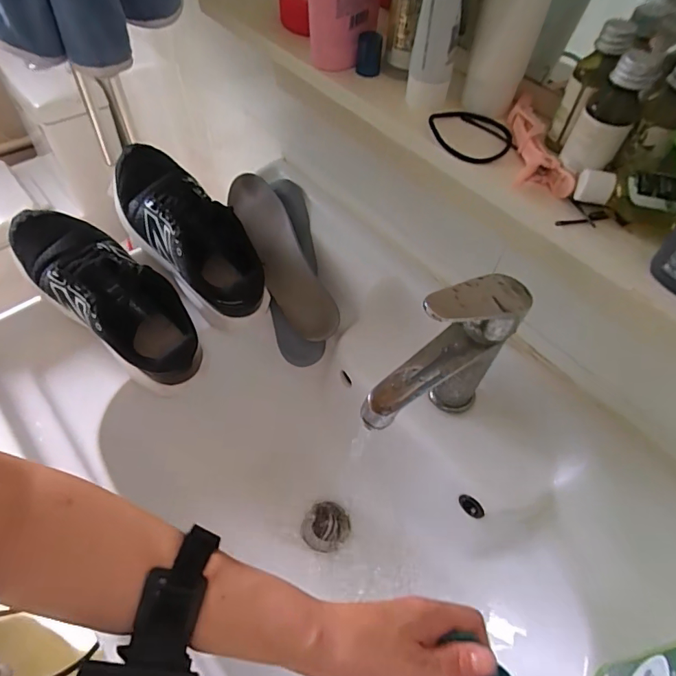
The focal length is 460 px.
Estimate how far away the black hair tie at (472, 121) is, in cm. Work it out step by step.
Opposite edges: (428, 122), (513, 146)
True size across the line of sight ≈ 6.3 cm
Size in pixels = √((513 - 428)² + (146 - 122)²) = 88 px
Distance from the camera = focal length · true size / size in pixels = 460 · 6.3 / 88 = 32.9 cm
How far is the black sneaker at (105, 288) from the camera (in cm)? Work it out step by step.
Opposite edges: (20, 212), (197, 372)
True size across the line of sight ≈ 26.8 cm
Size in pixels = √((197 - 20)² + (372 - 212)²) = 239 px
Distance from the camera = focal length · true size / size in pixels = 460 · 26.8 / 239 = 51.6 cm
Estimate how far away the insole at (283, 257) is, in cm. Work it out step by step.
Opposite edges: (238, 175), (326, 340)
True size across the line of sight ≈ 24.8 cm
Size in pixels = √((326 - 238)² + (340 - 175)²) = 187 px
Distance from the camera = focal length · true size / size in pixels = 460 · 24.8 / 187 = 61.0 cm
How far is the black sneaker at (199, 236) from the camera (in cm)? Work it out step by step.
Opposite edges: (121, 154), (265, 307)
True size across the line of sight ≈ 25.9 cm
Size in pixels = √((265 - 121)² + (307 - 154)²) = 210 px
Distance from the camera = focal length · true size / size in pixels = 460 · 25.9 / 210 = 56.7 cm
